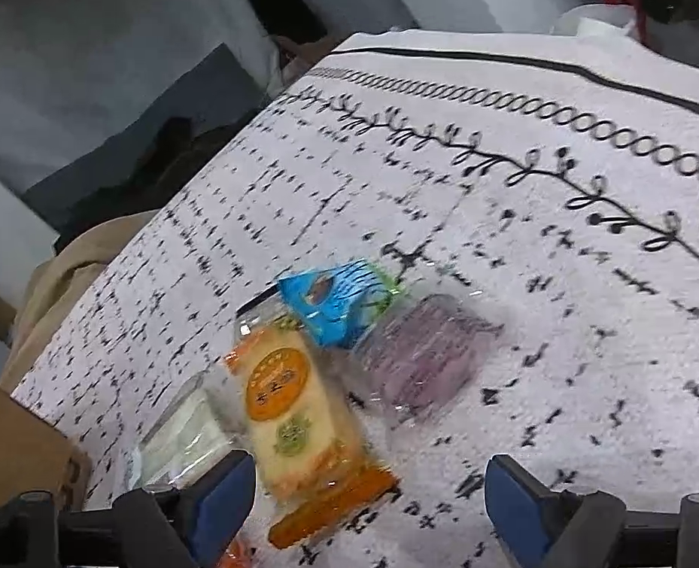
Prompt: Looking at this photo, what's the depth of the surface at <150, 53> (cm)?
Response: 173.2 cm

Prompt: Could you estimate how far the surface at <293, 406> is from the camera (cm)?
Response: 19.8 cm

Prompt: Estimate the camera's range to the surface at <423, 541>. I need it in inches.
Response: 6.3 in

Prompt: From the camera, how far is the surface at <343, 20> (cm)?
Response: 144.6 cm

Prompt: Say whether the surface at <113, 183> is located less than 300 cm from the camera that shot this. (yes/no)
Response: Yes

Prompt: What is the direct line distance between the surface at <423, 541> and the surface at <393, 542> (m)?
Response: 0.010 m

